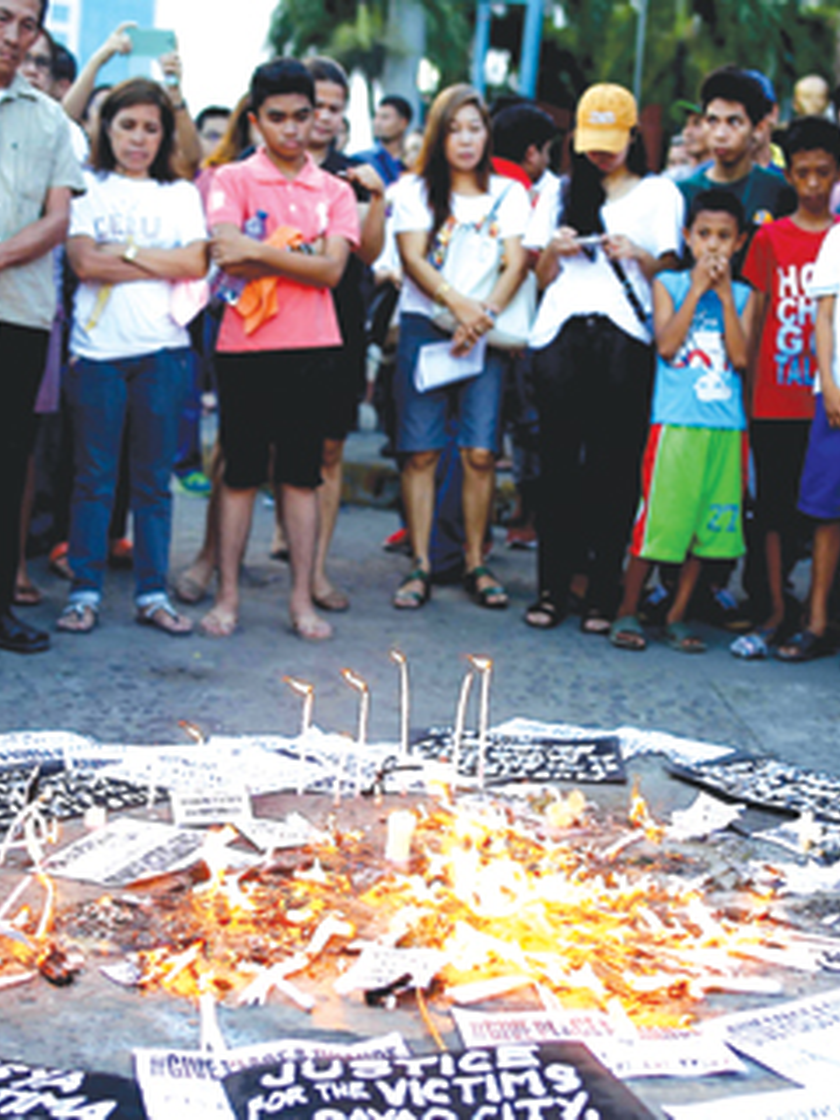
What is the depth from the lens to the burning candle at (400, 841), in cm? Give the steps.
Edge pixels: (404, 809), (395, 865)
True size across the view ≈ 13.3 cm
Apparent size = √((404 - 395)² + (865 - 809)²) = 57 px
Focal length ≈ 1490 px
Distance = focal length · true size / apparent size = 1490 · 13.3 / 57 = 347.7 cm
